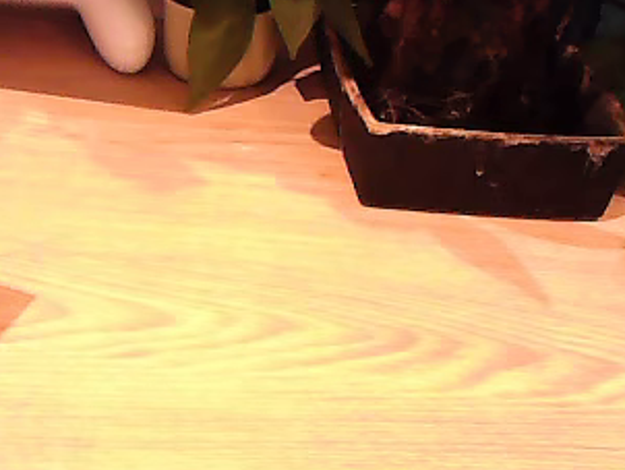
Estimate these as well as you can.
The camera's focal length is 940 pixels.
Depth ordering question: the potted plant located at x=477, y=7 in front of pixel x=123, y=446 relative to the camera?
no
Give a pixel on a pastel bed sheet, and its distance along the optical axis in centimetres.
no pastel bed sheet visible
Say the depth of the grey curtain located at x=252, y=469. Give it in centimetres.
not visible
How far away from the viewer does pixel x=23, y=413 sit? Give it in centimetres.
30.1
How far is pixel x=9, y=382 from me, looking through this camera? Give it in centimetres.
31.2
